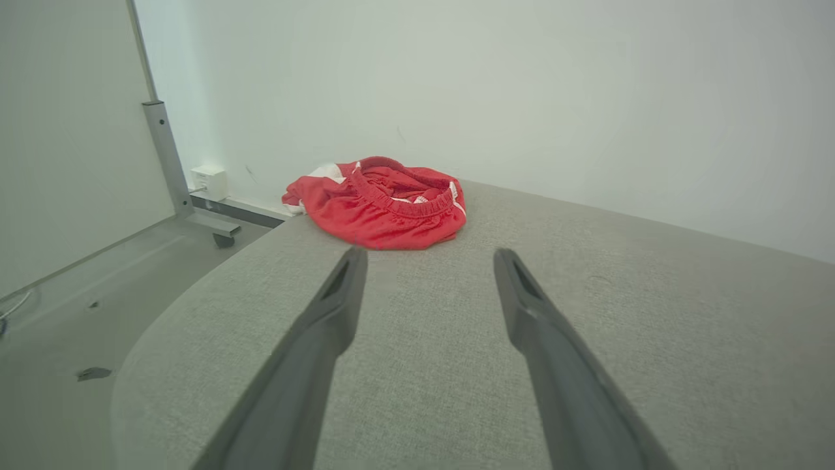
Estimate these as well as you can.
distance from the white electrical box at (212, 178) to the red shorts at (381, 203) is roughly 0.792 m
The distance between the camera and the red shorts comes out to 0.368 m.
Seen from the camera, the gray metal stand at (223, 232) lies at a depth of 0.840 m.
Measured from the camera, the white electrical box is 0.906 m away.
